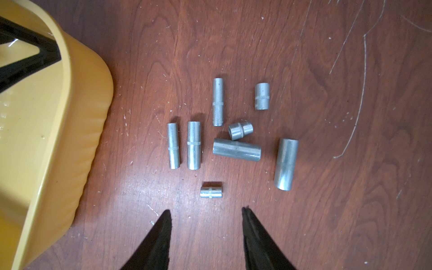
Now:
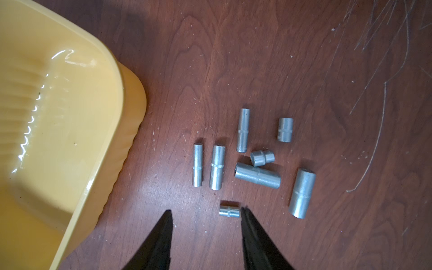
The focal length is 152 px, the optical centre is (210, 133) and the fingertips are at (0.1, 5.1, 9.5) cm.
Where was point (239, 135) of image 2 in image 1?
[213, 108]
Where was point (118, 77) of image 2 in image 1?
[63, 45]
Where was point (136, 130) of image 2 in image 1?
[104, 115]
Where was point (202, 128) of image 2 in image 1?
[176, 106]
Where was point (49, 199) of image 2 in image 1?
[14, 196]
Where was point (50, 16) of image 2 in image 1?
out of view
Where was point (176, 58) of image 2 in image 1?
[141, 34]
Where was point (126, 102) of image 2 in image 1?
[78, 76]
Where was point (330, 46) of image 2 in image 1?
[303, 3]
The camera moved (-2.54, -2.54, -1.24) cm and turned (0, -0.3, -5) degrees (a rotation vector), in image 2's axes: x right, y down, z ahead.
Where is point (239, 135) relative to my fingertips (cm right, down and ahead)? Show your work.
Same point in image 1: (213, 108)
Lens distortion: small, but non-square pixels can throw off triangulation
Estimated depth ≈ 16.7 cm
Right of the camera = (x - centre x) × depth / focal length = (239 - 210) × 16.7 / 152 = 3.2 cm
Down from the camera = (y - centre y) × depth / focal length = (135 - 133) × 16.7 / 152 = 0.2 cm
Offset = (right, down, depth) - fingertips = (3.2, 0.2, 16.7) - (0.1, 5.1, 9.5) = (3.1, -4.9, 7.2) cm
If I closed now, would that point be between the fingertips? no
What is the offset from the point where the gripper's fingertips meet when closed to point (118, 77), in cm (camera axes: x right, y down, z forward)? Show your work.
Same point in image 1: (63, 45)
Lens distortion: small
Without the rotation = (63, 45) rotated by (0, 0.3, 5) degrees = (73, 33)
Shift in x = 73 - 118 = -45 px
Pixels from centre = 73 - 210 = -137 px
Depth = (focal length × move right - pixels from centre × move ahead) / shift = (152 × (-2.54) - (-137) × (-1.24)) / (-45) = (-386.08 - 169.88) / (-45) = -555.96 / (-45) = 12.4 cm
Right of the camera ≈ -7.5 cm
Down from the camera ≈ -4.2 cm
Offset = (right, down, depth) - fingertips = (-7.5, -4.2, 12.4) - (0.1, 5.1, 9.5) = (-7.6, -9.3, 2.9) cm
If I closed now, would that point be between the fingertips? no
